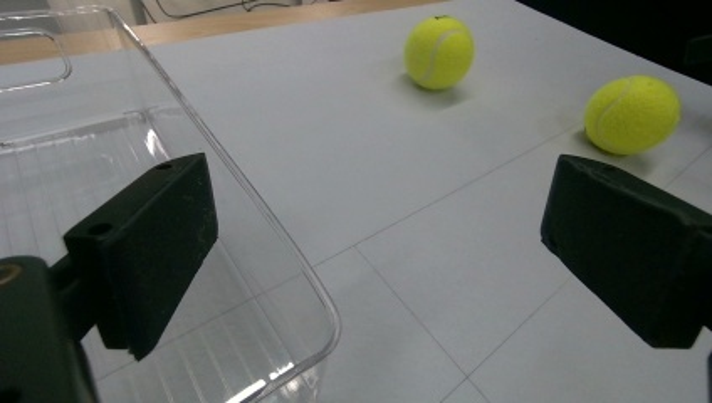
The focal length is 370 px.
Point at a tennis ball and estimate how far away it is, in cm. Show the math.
Position in the image: (632, 118)
Edges: (633, 76), (633, 153)
Size in the image = 153 - 76 = 77 px
Actual size ~ 6.4 cm
Distance from the camera = focal length * actual size / size in the image = 370 * 6.4 / 77 = 30.8 cm
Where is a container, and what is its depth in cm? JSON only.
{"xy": [99, 120], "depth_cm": 26.5}
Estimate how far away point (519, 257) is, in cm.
23.2
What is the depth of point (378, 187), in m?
0.257
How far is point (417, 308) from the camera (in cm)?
19.6
